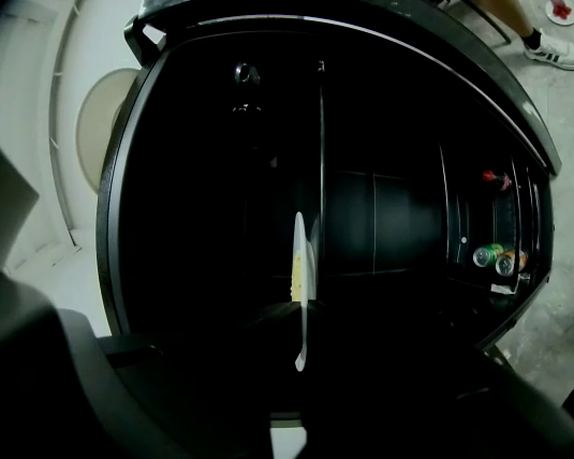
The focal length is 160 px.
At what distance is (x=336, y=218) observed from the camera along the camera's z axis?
0.398 metres

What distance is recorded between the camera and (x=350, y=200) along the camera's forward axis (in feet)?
1.293

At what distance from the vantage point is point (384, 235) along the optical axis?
1.300ft

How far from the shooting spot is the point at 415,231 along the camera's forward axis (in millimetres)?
389

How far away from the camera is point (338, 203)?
1.298 feet

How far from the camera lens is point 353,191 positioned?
15.44 inches

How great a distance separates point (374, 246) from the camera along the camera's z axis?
0.397m

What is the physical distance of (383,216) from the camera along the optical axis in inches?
15.52
